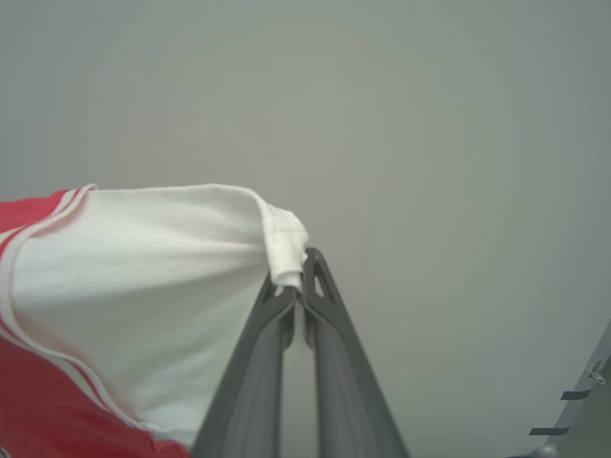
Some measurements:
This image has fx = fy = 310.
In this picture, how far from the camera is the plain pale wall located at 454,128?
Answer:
Roughly 34.8 centimeters from the viewpoint.
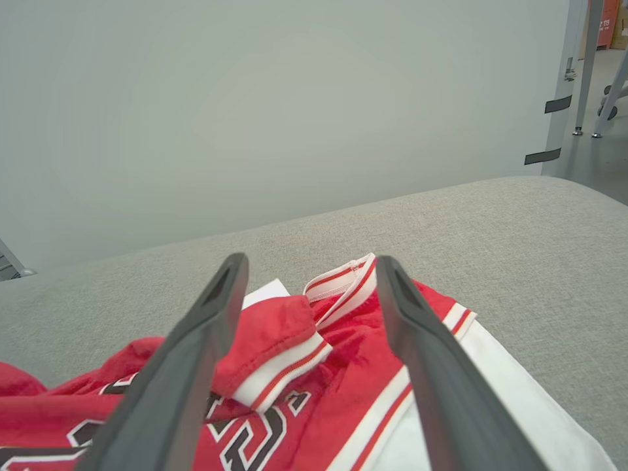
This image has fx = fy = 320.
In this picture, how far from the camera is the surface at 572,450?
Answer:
Roughly 16.1 centimeters from the viewpoint.
